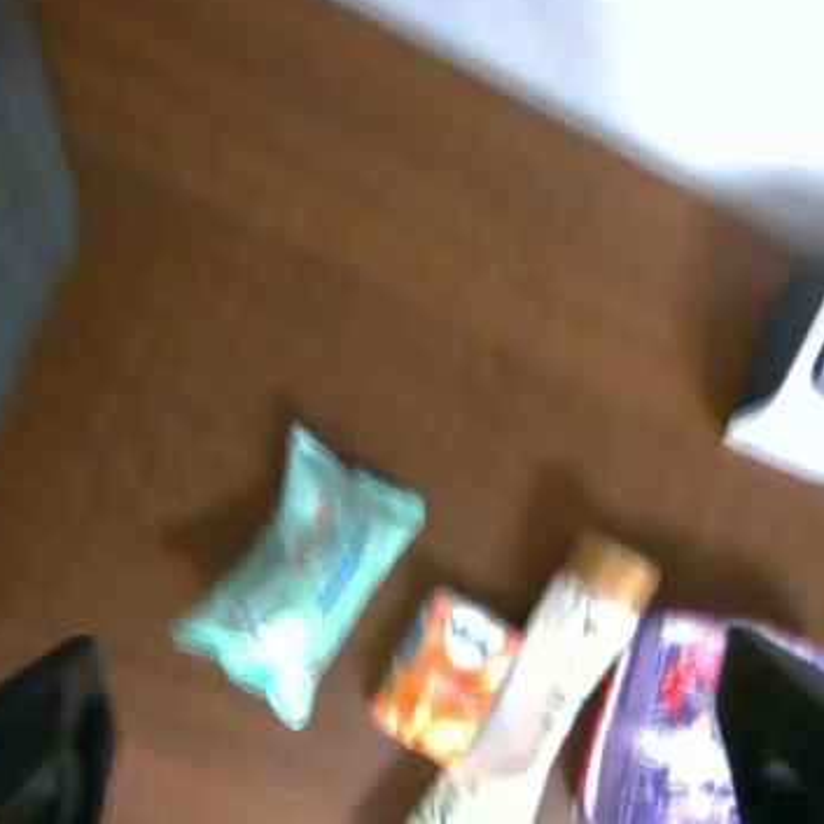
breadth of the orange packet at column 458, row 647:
5.4 cm
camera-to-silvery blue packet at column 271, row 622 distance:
36.1 cm
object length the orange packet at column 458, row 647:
7.9 cm
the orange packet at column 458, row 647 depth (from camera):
39.4 cm
